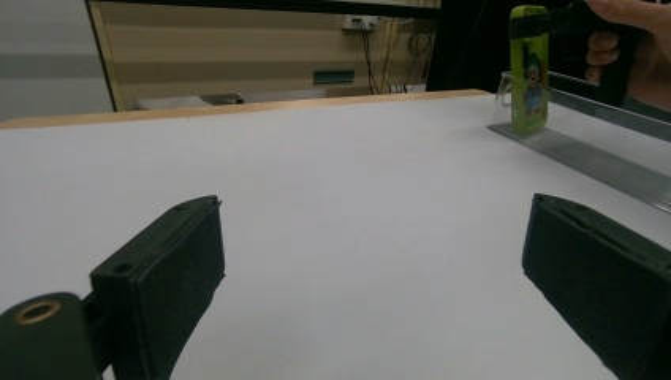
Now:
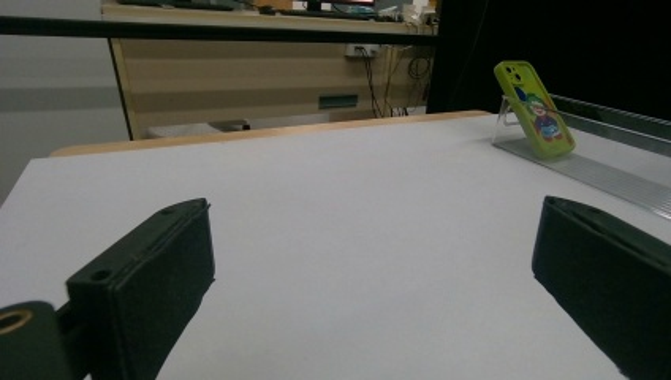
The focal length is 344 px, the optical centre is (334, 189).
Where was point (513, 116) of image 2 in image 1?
[510, 95]
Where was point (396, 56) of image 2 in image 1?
[396, 30]
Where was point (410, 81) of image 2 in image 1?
[410, 57]
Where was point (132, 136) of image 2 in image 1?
[115, 108]
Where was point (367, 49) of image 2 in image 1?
[366, 22]
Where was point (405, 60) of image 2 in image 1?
[405, 35]
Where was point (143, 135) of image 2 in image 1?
[129, 107]
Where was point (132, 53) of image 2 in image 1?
[113, 18]
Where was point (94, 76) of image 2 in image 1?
[72, 43]
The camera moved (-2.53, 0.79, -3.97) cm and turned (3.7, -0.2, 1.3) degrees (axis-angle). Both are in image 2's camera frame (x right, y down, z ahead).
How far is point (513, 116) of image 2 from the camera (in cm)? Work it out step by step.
Same point in image 1: (510, 95)
Lens distortion: small
With the camera's turn undone = (510, 95) rotated by (-3.7, 0.2, -1.3) degrees = (507, 114)
Disparity in x = 507 - 513 = -6 px, too small to triangulate
Estimated depth ~ 47.2 cm
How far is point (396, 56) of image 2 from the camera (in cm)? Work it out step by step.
Same point in image 1: (396, 30)
Lens distortion: small
With the camera's turn undone = (396, 30) rotated by (-3.7, 0.2, -1.3) degrees = (392, 55)
Disparity in x = 392 - 396 = -4 px, too small to triangulate
Estimated depth ~ 170.9 cm
